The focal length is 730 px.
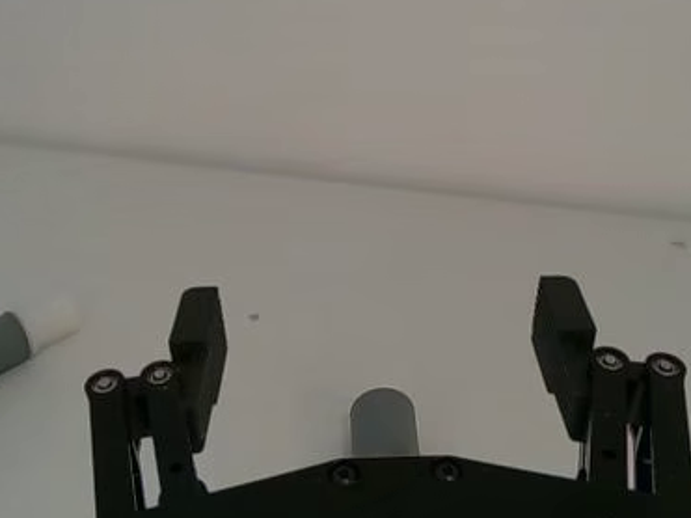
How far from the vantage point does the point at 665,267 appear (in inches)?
16.55

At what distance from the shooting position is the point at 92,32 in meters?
0.479

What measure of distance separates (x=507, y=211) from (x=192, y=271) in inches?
7.88

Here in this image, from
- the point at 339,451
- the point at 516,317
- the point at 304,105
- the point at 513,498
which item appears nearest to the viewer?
the point at 513,498

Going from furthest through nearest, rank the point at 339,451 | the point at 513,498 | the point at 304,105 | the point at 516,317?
1. the point at 304,105
2. the point at 516,317
3. the point at 339,451
4. the point at 513,498

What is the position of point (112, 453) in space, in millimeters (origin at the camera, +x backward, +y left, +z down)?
(-136, 42, 35)

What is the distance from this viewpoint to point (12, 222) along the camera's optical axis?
1.444 ft

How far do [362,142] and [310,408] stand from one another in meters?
0.218

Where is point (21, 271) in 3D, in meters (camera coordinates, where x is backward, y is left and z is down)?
(-0.400, 0.177, 0.006)

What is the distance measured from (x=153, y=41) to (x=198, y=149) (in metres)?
0.082

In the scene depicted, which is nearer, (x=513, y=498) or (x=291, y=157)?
(x=513, y=498)

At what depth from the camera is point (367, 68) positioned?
455mm

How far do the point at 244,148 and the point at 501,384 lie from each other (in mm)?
259

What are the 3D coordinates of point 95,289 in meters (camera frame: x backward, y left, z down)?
(-0.390, 0.132, 0.016)

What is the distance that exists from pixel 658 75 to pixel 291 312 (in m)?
0.255

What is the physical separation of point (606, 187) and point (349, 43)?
0.624ft

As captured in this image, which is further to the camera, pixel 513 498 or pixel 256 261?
pixel 256 261

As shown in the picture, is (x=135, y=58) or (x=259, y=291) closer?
(x=259, y=291)

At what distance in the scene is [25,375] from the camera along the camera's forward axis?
33.7 cm

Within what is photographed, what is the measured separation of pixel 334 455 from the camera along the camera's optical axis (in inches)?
12.09

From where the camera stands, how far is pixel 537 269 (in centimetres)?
41.5

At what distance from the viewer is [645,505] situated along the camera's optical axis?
0.111 meters

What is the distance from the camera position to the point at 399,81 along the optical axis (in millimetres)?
456
